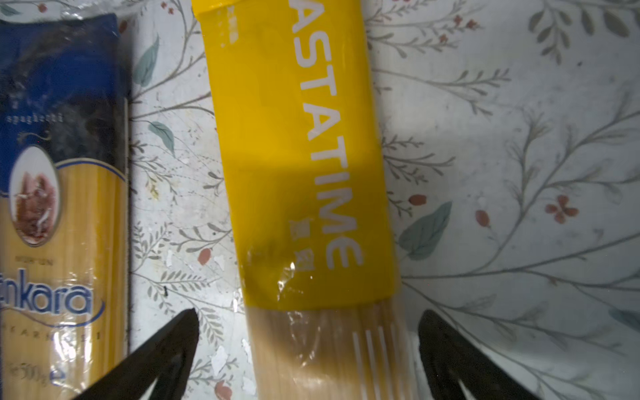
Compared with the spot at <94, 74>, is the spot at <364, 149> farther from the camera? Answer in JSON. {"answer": false}
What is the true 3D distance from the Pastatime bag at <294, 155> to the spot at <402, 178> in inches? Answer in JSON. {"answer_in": 2.3}
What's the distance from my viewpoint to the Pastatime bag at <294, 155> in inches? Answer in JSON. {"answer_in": 3.9}
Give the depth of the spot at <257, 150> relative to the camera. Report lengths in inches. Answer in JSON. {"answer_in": 4.0}
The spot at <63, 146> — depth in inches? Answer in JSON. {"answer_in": 5.1}
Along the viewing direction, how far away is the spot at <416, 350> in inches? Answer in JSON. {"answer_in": 4.6}
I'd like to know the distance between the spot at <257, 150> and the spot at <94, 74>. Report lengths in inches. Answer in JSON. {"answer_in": 4.6}
